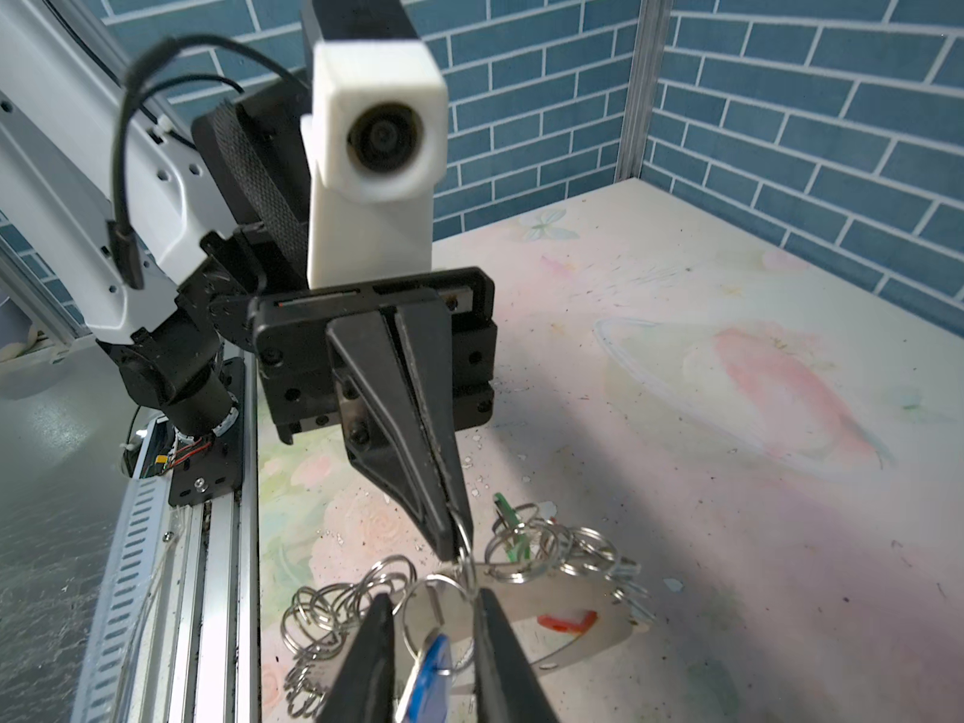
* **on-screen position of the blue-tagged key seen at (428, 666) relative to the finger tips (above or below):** below
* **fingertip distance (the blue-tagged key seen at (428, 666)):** 22 millimeters
